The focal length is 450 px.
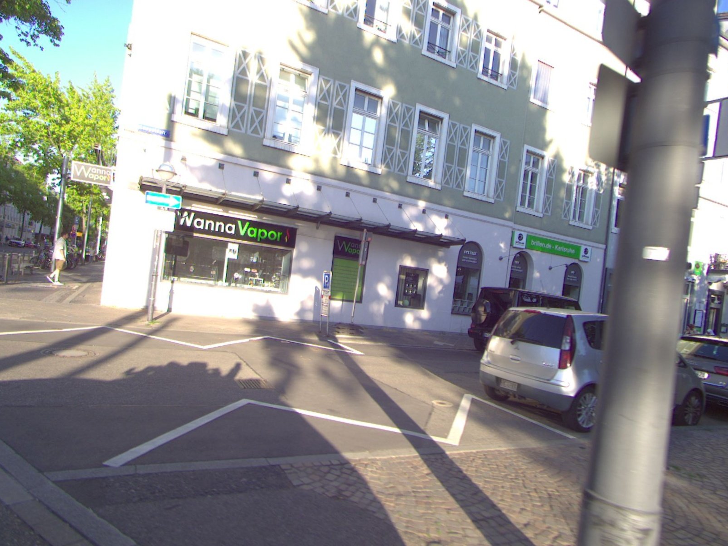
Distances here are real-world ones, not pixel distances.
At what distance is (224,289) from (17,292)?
5.84 meters

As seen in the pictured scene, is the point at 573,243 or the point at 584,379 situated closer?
the point at 584,379

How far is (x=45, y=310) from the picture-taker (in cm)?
989

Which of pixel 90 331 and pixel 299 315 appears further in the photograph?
pixel 299 315

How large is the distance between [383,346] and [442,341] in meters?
3.36

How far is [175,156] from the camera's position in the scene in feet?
40.8

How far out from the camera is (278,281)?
16.9 metres

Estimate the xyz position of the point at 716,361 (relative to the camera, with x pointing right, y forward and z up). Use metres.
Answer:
(6.38, 8.42, -1.55)

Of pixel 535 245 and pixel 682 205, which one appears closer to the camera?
pixel 682 205

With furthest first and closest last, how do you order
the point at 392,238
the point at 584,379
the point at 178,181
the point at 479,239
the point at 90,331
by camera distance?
the point at 479,239 → the point at 392,238 → the point at 178,181 → the point at 90,331 → the point at 584,379

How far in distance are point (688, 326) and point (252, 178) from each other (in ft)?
42.2

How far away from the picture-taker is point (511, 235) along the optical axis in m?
18.6

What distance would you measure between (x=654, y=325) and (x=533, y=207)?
61.8ft

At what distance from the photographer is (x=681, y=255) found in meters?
2.08

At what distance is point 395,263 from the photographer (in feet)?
52.5

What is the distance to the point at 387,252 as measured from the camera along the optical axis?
624 inches

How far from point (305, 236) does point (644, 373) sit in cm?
1277

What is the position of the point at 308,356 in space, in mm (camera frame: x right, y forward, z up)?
(-1149, 9089, -1652)

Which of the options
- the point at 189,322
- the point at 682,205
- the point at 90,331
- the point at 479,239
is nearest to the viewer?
the point at 682,205

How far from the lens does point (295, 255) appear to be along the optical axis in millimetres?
14247

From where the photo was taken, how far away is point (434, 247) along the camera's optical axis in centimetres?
1677

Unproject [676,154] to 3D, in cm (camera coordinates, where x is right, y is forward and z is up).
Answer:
(140, 210, 51)

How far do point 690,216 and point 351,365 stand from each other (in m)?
7.21
